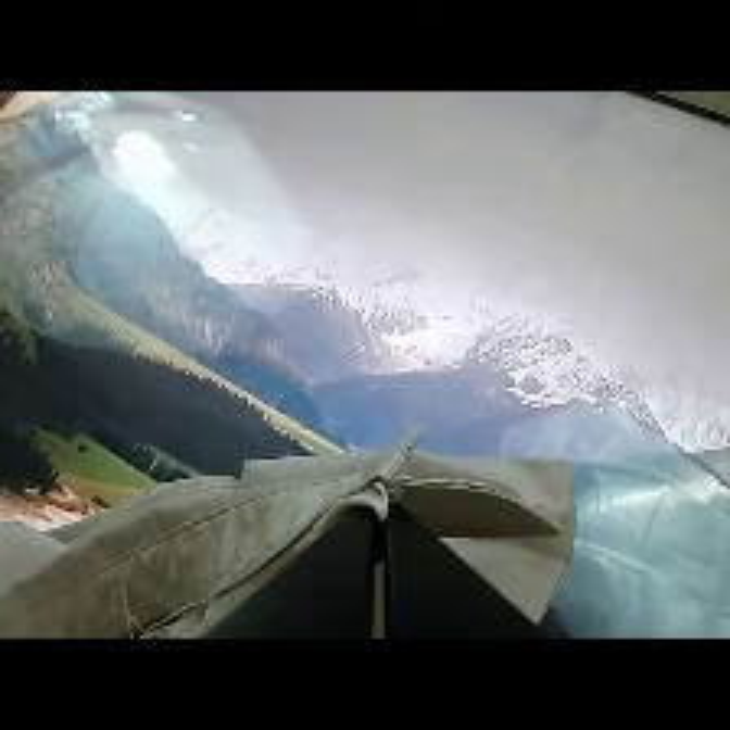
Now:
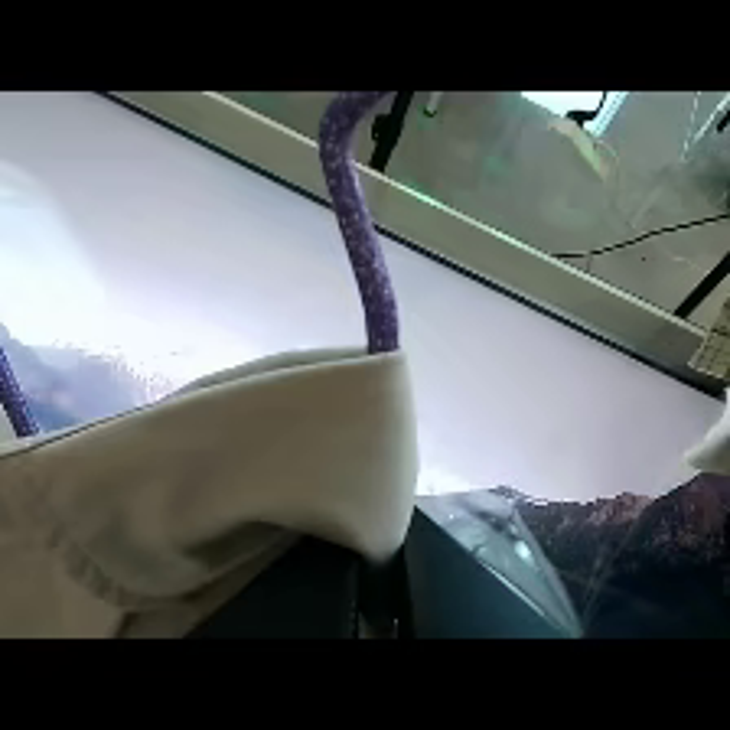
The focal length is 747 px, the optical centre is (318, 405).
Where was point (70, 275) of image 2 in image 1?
[265, 191]
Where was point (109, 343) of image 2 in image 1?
[319, 272]
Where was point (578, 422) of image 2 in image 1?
out of view
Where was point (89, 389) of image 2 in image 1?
[300, 332]
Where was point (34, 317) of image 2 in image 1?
[228, 249]
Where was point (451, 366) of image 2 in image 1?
out of view
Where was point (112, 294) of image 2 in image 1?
[317, 209]
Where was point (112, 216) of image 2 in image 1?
[309, 111]
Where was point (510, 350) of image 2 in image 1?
out of view
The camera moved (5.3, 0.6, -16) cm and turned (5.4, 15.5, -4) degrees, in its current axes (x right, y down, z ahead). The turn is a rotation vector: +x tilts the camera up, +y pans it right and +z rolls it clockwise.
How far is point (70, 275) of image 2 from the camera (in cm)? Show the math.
In image 1: (265, 191)
Lens distortion: small
Corrected for the turn = (265, 191) rotated by (-5.4, -15.5, 4) degrees = (70, 246)
Shift in y = 246 - 275 = -29 px
Pixels from centre = 246 - 405 = -159 px
Depth = (focal length * move down - pixels from centre * move ahead) / shift = (747 * 0.6 - (-159) * (-16)) / (-29) = (448.2 - 2544) / (-29) = -2095.8 / (-29) = 72.3 cm
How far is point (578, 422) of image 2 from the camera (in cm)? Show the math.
In image 1: out of view, so can't triangulate
Depth ~ 79.0 cm
